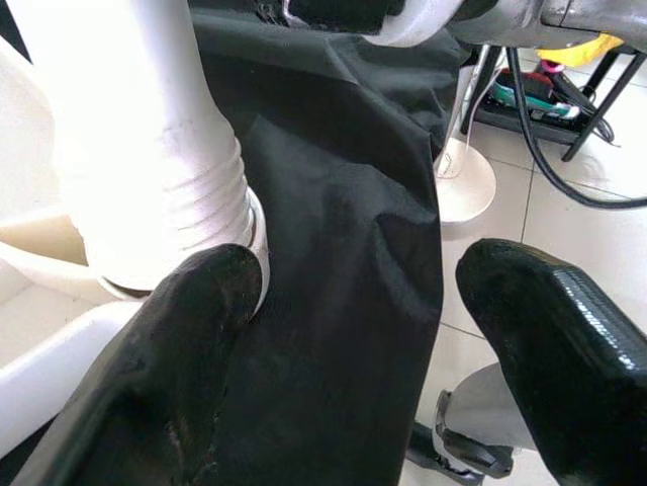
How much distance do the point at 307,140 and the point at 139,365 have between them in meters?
0.176

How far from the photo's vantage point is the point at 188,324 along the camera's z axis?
6.8 cm

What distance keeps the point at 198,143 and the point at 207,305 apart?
59mm

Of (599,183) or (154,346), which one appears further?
(599,183)

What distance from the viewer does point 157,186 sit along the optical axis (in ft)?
0.372

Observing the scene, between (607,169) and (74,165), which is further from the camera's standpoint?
(607,169)

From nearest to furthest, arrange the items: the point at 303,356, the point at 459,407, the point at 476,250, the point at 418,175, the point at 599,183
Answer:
1. the point at 476,250
2. the point at 303,356
3. the point at 418,175
4. the point at 459,407
5. the point at 599,183

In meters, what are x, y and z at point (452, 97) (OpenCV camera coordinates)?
(0.079, -0.092, 0.255)

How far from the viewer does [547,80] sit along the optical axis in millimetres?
997

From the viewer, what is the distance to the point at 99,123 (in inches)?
4.19

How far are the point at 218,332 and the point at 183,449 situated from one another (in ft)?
0.065

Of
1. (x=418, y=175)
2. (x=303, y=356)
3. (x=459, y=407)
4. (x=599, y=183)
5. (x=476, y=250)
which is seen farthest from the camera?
(x=599, y=183)

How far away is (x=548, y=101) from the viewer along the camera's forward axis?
101.2 centimetres

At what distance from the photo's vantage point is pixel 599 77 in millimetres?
1039

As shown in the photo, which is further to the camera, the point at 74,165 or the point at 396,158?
the point at 396,158

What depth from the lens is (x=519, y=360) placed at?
0.246ft

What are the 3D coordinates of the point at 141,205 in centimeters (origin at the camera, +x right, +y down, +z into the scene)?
(-5.3, -1.1, 11.6)

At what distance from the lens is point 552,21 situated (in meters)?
0.179

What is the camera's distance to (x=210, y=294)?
77 millimetres

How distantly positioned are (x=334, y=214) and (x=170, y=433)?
14.6 centimetres

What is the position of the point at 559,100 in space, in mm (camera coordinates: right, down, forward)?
(585, -360, 1010)

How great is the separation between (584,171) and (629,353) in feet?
3.788

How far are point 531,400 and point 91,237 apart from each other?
0.124 meters
